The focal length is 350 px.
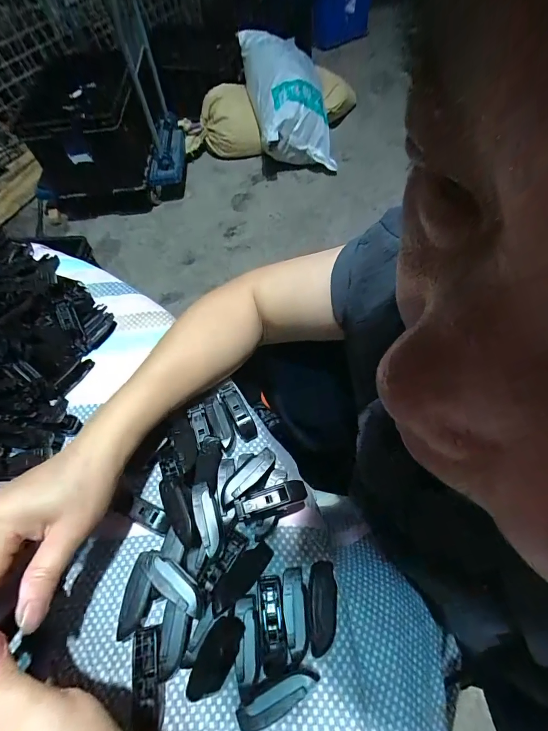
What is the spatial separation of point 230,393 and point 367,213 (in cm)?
163.7

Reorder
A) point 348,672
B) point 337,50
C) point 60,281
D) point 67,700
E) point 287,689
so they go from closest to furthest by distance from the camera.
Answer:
1. point 67,700
2. point 287,689
3. point 348,672
4. point 60,281
5. point 337,50

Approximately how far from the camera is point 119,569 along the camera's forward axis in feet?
0.91

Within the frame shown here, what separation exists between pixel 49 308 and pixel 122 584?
0.869 feet

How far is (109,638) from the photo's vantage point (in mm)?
255

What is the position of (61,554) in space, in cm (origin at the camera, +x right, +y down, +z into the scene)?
(-13.1, 11.7, 21.8)

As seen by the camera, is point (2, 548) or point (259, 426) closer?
point (2, 548)

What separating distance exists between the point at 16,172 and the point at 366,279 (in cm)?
259.0

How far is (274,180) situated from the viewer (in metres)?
1.87

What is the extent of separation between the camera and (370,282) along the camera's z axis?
264 mm

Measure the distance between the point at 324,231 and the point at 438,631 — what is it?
1701 millimetres

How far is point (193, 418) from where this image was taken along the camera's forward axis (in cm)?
32.1

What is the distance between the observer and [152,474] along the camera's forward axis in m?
0.31

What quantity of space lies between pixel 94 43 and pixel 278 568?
2.50m

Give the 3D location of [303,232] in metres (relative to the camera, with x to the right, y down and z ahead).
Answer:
(0.148, -0.659, 1.746)

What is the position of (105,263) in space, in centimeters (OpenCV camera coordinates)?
(-76.2, -45.8, 159.0)

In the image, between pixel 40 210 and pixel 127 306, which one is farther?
pixel 40 210

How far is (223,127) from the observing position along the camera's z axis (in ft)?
6.07

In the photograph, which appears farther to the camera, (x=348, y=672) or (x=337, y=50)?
(x=337, y=50)

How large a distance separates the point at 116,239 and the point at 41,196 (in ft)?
1.36

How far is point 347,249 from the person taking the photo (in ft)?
0.96

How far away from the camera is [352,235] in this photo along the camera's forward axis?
1.73m

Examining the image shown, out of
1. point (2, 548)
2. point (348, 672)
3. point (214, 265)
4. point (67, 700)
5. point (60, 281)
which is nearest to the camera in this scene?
point (67, 700)
